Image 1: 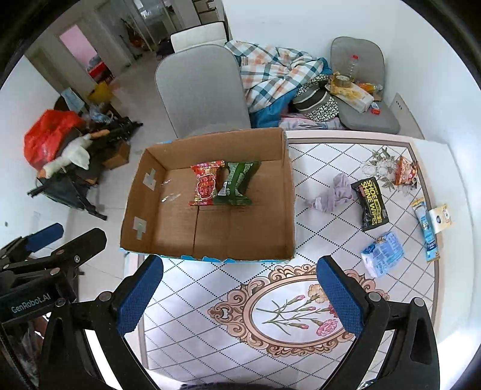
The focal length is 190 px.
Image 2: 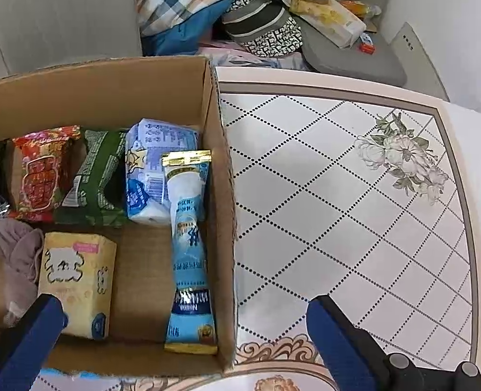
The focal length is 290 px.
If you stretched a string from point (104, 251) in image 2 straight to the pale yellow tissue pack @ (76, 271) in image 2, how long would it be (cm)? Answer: Close to 3.0 cm.
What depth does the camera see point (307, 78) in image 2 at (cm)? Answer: That's 38.7 cm.
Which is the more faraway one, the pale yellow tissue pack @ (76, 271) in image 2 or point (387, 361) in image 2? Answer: The pale yellow tissue pack @ (76, 271) in image 2 is the farther one.
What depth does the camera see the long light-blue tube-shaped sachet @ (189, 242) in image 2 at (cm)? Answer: Roughly 22.0 cm from the viewpoint.
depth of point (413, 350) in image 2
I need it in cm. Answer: It's 30.5 cm away.
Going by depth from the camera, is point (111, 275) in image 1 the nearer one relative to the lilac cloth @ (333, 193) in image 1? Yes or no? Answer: no
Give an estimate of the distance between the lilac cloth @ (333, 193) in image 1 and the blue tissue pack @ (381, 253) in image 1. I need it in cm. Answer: Estimated: 16.7 cm.
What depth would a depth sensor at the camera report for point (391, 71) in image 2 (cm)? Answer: Around 86.4 cm.
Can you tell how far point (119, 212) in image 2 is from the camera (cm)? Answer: Close to 24.3 cm.
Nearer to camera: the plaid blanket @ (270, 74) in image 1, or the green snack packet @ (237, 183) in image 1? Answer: The green snack packet, it seems.
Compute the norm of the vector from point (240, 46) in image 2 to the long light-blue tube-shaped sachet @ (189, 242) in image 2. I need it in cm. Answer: approx 81.6 cm
